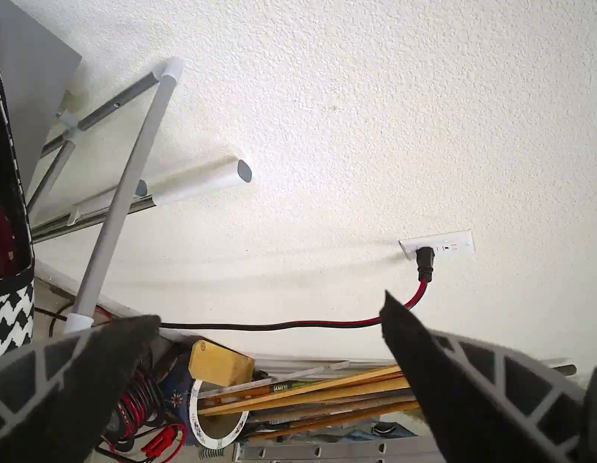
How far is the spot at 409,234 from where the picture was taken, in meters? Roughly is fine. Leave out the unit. 0.59
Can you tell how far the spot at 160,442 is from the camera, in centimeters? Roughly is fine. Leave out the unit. 107
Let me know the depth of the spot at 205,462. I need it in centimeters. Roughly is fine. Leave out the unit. 162
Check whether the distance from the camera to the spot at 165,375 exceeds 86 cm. Yes.
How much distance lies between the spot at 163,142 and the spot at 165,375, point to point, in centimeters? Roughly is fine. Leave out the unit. 109
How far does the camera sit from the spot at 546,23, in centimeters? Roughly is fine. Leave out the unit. 29
